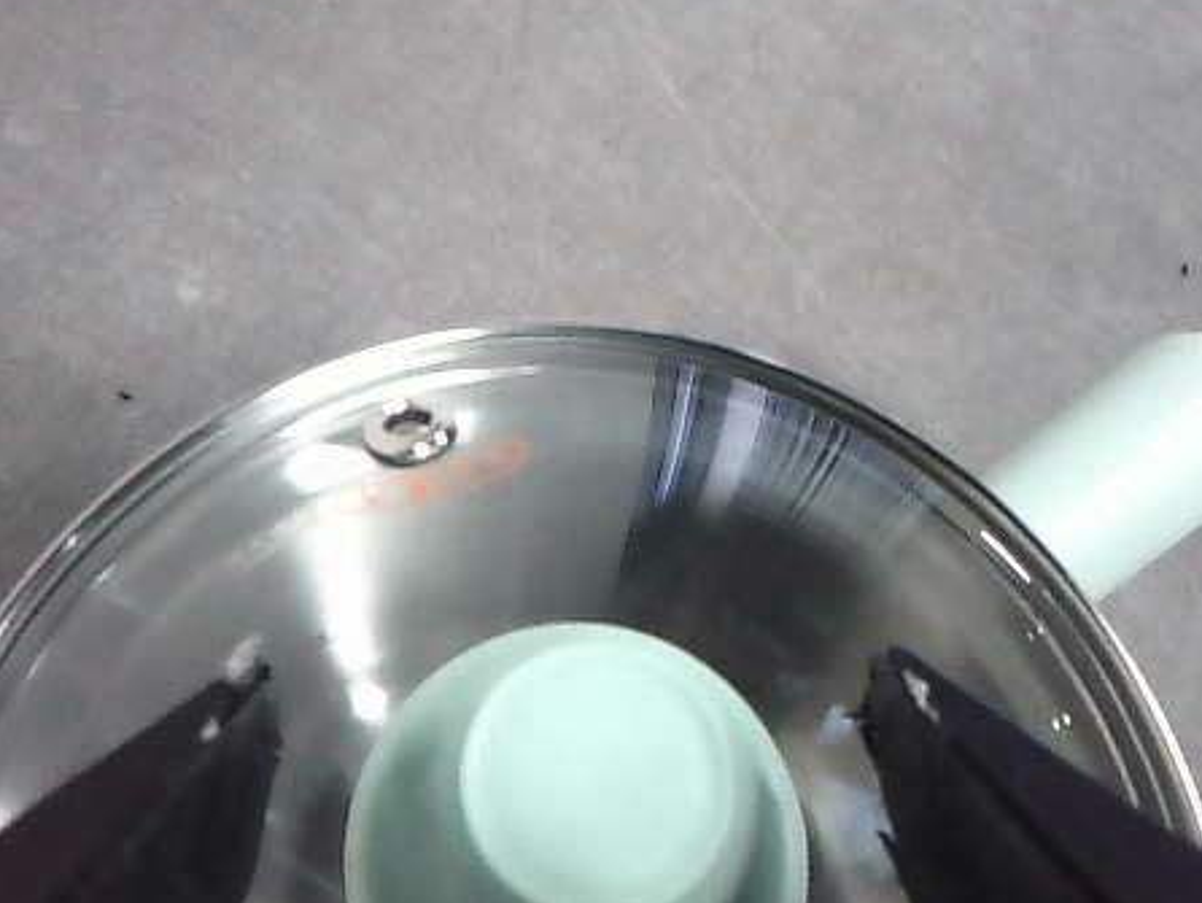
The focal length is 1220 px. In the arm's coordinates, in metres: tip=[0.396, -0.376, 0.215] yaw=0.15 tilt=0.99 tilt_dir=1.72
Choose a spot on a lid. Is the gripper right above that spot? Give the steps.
Lid: at (502, 562)
Going straight down, the gripper lands at: (585, 694)
Offset right in the picture ≈ -0.012 m
Offset up in the picture ≈ 0.040 m
Picture right, in the arm's axes = (cos(yaw), sin(yaw)) = (cos(0.15), sin(0.15)) = (0.989, 0.149)
Picture up, in the arm's axes = (-sin(yaw), cos(yaw)) = (-0.149, 0.989)
Move = offset right × picture right + offset up × picture up = -0.012 × (0.989, 0.149) + 0.040 × (-0.149, 0.989) = (-0.018, 0.038) m
New position = tip + move = (0.396, -0.376) + (-0.018, 0.038) = (0.378, -0.338) m
Distance to move = √((-0.018)² + 0.038²) = 0.042 m
Lined up (within 0.02 m)? 0.042 ≥ 0.02, so no
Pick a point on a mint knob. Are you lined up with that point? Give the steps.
Mint knob: at (578, 836)
Going straight down, the gripper lands at: (585, 694)
Offset right in the picture ≈ 0.000 m
Offset up in the picture ≈ -0.016 m
Picture right, in the arm's axes = (cos(yaw), sin(yaw)) = (cos(0.15), sin(0.15)) = (0.989, 0.149)
Picture up, in the arm's axes = (-sin(yaw), cos(yaw)) = (-0.149, 0.989)
Move = offset right × picture right + offset up × picture up = 0.000 × (0.989, 0.149) + (-0.016) × (-0.149, 0.989) = (0.002, -0.016) m
New position = tip + move = (0.396, -0.376) + (0.002, -0.016) = (0.398, -0.392) m
Distance to move = √(0.002² + (-0.016)²) = 0.016 m
Lined up (within 0.02 m)? 0.016 < 0.02, so yes
